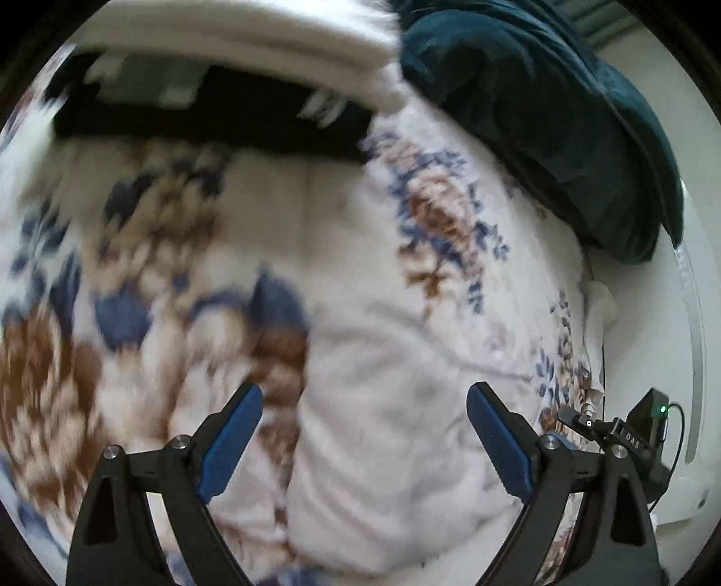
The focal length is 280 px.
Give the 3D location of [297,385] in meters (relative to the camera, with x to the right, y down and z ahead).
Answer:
(-0.042, 0.053, 0.171)

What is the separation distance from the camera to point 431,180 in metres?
0.274

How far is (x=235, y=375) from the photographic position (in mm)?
152

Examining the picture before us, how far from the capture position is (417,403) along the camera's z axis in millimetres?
196

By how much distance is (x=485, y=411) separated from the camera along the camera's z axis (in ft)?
0.301

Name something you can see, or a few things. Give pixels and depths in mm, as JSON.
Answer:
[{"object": "bed", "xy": [342, 235], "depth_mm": 211}, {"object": "dark teal pillow", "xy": [554, 131], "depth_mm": 290}]

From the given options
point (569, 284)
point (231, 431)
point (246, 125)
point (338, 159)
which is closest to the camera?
point (231, 431)

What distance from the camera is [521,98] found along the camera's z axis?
10.51 inches

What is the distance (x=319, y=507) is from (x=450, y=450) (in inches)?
4.61

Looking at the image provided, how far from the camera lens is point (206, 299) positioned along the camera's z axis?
151mm

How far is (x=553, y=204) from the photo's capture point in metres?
0.440

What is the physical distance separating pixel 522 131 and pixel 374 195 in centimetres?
31.0

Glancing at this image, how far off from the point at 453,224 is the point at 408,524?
0.287 m

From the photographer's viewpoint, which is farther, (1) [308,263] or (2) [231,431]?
(1) [308,263]

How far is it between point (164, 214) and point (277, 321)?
0.110 meters

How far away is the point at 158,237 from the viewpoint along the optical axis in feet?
0.458

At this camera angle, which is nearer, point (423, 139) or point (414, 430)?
point (414, 430)

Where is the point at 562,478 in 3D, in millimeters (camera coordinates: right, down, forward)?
(54, 47, 48)
